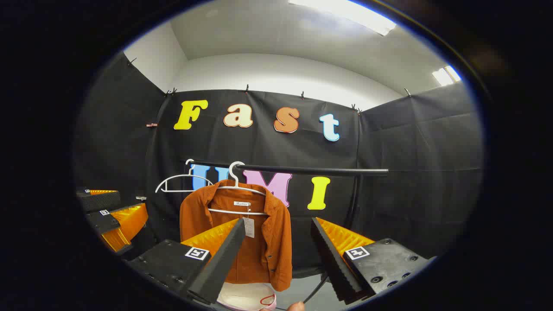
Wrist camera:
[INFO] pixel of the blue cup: Not found
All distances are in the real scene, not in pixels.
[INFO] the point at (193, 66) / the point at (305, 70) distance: 156 centimeters
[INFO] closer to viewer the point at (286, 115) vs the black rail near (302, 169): The black rail near (302, 169)
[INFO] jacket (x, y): (251, 253)
